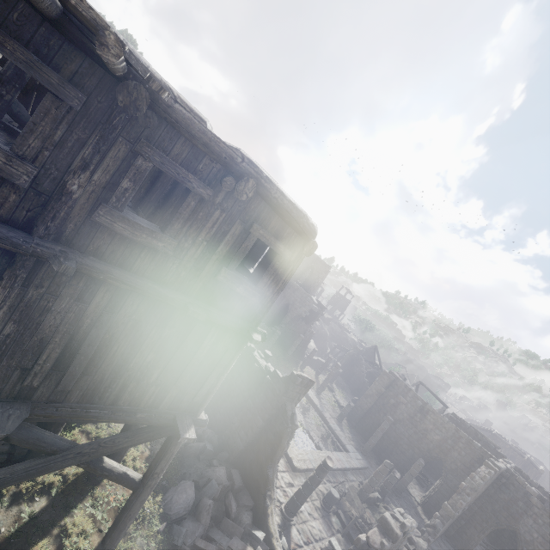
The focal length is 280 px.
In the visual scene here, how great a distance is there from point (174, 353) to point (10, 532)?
5732 millimetres

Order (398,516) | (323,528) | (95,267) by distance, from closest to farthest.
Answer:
(95,267), (398,516), (323,528)

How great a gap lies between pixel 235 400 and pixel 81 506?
23.7 feet

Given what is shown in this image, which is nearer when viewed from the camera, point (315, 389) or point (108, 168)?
point (108, 168)

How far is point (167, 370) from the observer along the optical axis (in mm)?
6051

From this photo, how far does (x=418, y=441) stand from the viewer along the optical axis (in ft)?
80.1

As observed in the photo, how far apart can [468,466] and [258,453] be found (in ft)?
66.3

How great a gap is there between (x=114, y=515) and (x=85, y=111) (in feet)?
34.0

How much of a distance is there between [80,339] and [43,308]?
81 centimetres

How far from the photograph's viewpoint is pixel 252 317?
6.79 m

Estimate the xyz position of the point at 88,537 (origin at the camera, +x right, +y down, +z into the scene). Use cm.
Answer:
(-483, 682, 714)

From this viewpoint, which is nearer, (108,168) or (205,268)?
(108,168)

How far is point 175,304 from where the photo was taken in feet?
17.7

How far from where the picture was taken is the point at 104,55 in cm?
260

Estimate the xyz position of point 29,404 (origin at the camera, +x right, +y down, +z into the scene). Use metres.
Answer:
(-4.22, 2.22, 4.73)

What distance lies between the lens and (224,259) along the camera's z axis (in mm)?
5688

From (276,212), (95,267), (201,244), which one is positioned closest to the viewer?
(95,267)

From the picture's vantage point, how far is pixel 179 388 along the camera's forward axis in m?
6.49

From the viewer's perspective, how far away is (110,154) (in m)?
4.03

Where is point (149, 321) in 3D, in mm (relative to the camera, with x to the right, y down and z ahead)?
(-2435, 912, 5355)

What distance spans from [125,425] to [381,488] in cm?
1899

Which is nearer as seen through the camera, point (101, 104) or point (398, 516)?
point (101, 104)

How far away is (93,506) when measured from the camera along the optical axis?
307 inches
